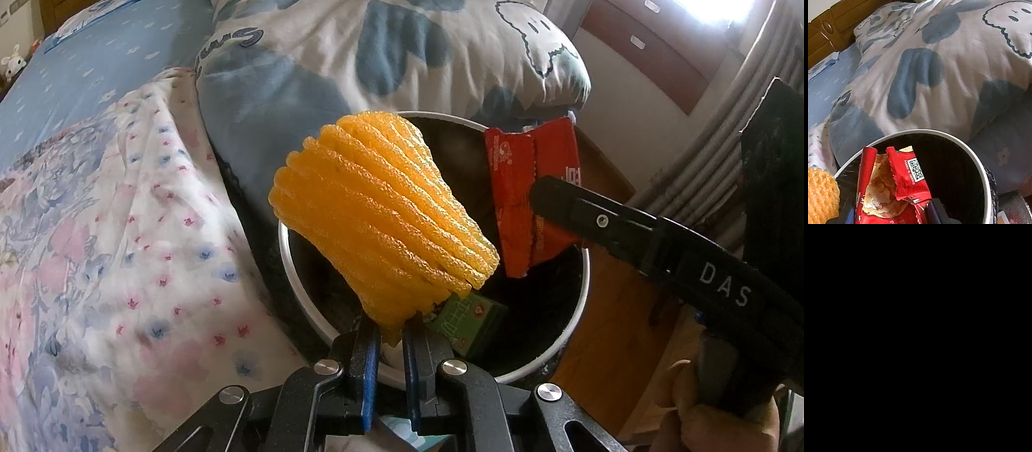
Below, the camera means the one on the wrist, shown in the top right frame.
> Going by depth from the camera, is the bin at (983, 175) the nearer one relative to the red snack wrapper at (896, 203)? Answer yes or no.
no
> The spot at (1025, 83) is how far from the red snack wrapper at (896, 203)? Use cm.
27.6 cm
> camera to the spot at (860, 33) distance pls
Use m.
1.745 m
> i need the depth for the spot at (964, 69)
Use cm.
28.7 cm
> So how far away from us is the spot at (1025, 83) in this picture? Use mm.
277 mm
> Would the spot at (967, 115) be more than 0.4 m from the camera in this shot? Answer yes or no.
no
